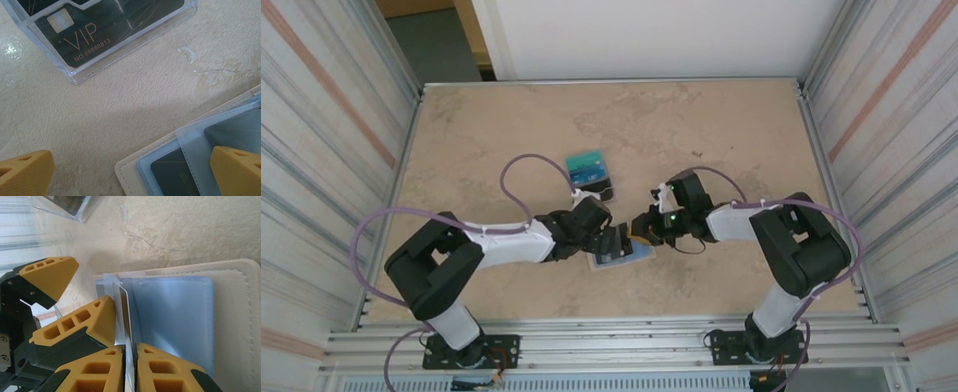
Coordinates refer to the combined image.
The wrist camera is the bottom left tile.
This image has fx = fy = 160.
Prompt: Operator question: how far should I jog the arm left/right and up/down to center on the credit card at column 125, row 314? Use mm.
Response: 4 to the left / 5 up

Prompt: Question for the scene: gripper goes 60 millimeters ahead in its facing direction — is the credit card at column 125, row 314 still beyond it?
Response: no

